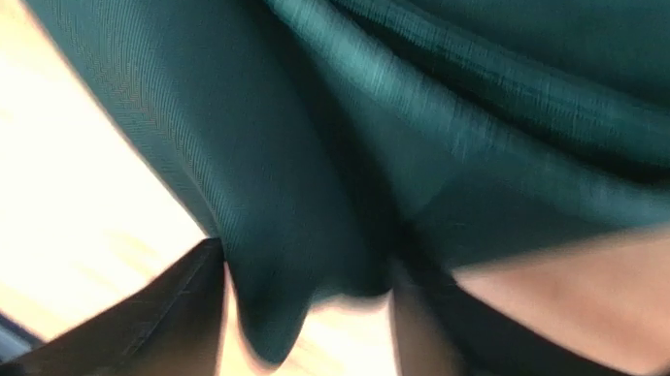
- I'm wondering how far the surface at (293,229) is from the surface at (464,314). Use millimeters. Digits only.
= 47
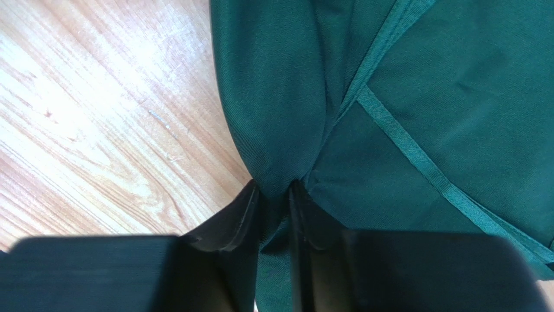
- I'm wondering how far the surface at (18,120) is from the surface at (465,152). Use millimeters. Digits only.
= 233
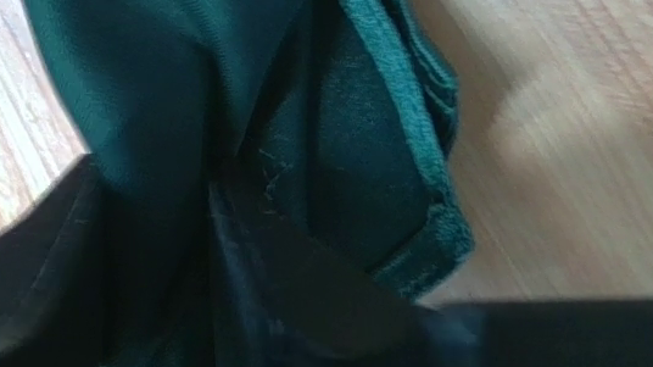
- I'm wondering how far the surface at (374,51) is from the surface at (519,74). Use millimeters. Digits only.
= 22
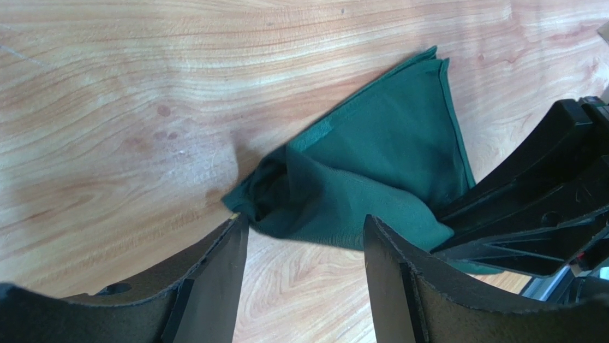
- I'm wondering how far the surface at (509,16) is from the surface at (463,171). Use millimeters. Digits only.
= 170
